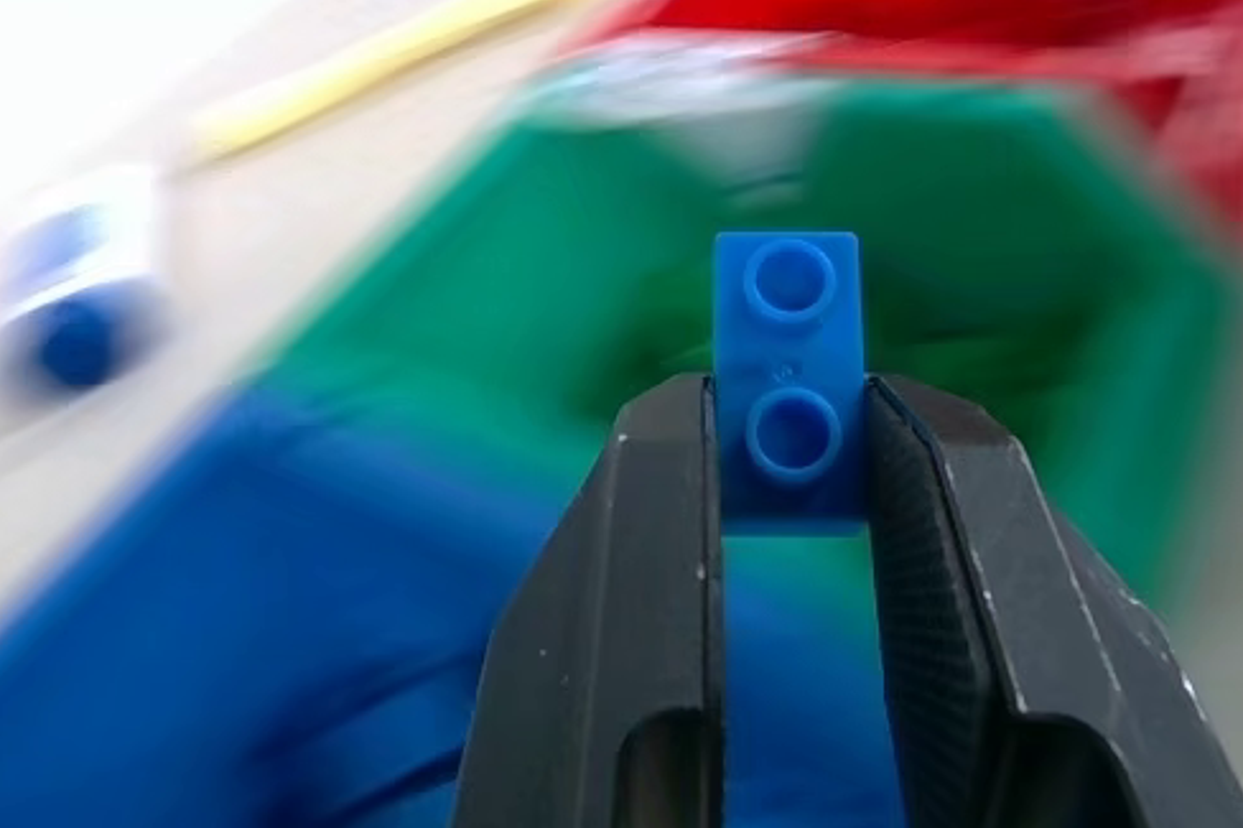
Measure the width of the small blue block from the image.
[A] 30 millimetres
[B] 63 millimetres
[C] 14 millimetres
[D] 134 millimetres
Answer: [C]
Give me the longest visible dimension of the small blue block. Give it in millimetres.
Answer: 29 millimetres.
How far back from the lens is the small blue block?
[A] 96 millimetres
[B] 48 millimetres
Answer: [A]
